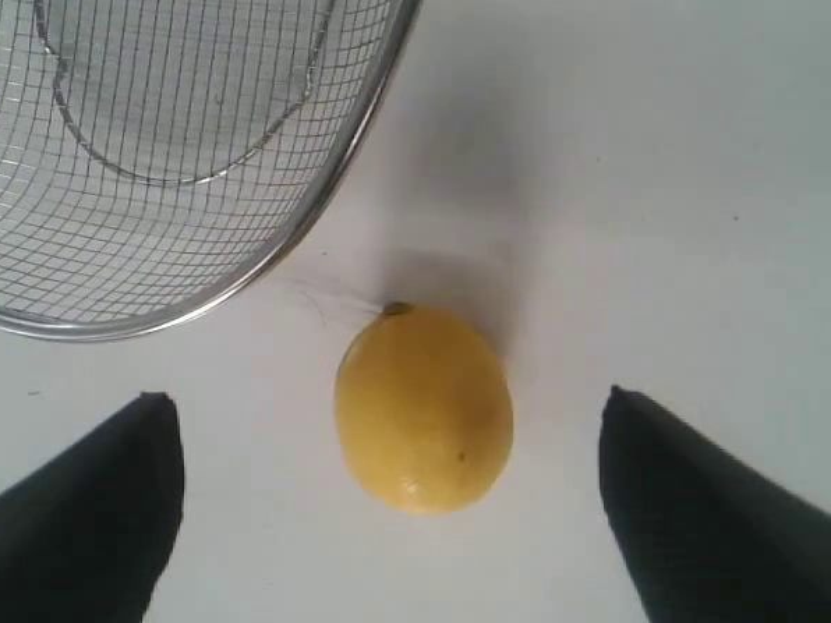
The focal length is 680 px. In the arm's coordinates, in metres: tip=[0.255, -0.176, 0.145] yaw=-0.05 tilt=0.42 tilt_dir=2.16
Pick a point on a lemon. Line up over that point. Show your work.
Lemon: at (423, 403)
Where the gripper would land: (466, 355)
Gap right in the picture ~ -0.011 m
Gap up in the picture ~ -0.014 m
Picture right, in the arm's axes = (cos(yaw), sin(yaw)) = (cos(-0.05), sin(-0.05)) = (0.999, -0.050)
Picture up, in the arm's axes = (-sin(yaw), cos(yaw)) = (0.050, 0.999)
Move = gap right * picture right + gap up * picture up = -0.011 * (0.999, -0.050) + (-0.014) * (0.050, 0.999) = (-0.012, -0.013) m
Goal = tip + move = (0.255, -0.176) + (-0.012, -0.013) = (0.243, -0.189) m
Distance to move = sqrt((-0.012)**2 + (-0.013)**2) = 0.018 m
Already lined up (within 0.02 m)? 0.018 < 0.02, so yes
